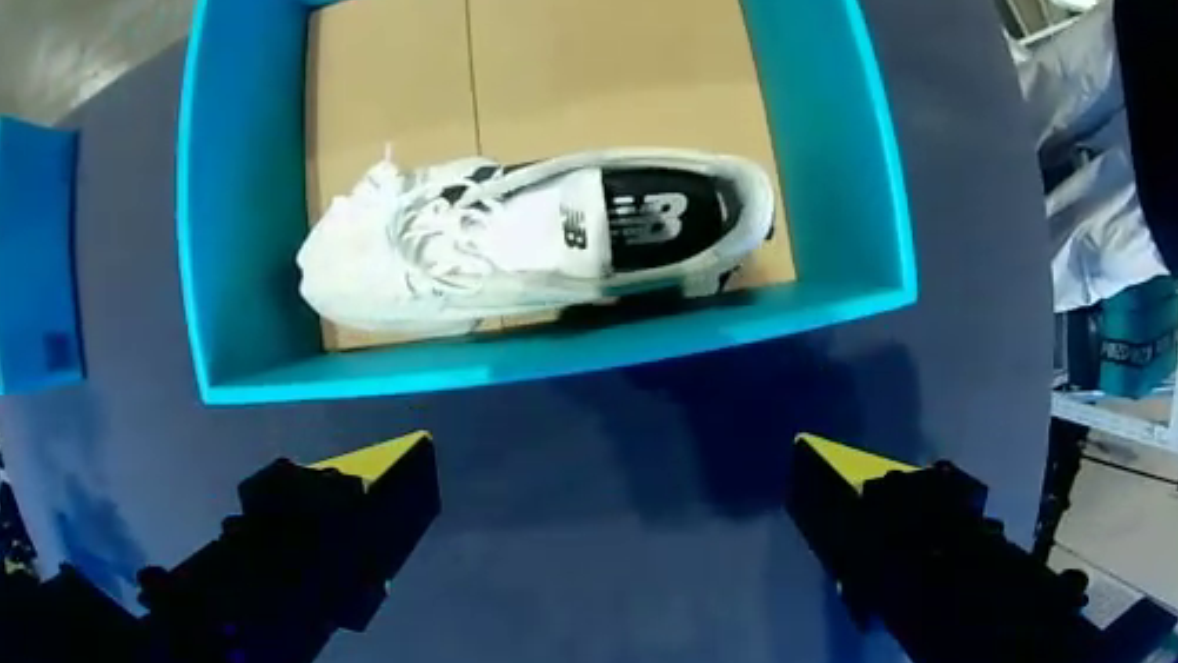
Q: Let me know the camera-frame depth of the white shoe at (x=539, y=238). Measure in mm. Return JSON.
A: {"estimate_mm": 236}
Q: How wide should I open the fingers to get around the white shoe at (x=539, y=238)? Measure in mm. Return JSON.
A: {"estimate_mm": 75}
